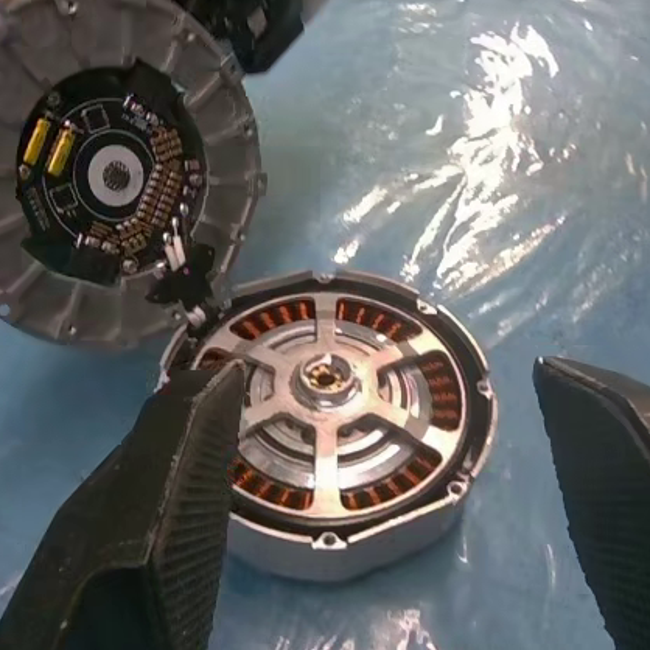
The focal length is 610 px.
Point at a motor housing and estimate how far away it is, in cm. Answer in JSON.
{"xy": [336, 422], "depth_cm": 16.8}
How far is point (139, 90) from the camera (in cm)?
17.1
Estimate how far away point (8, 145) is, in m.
0.15
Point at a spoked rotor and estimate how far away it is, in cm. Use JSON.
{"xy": [324, 392], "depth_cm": 17.4}
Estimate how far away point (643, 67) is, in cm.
43.2
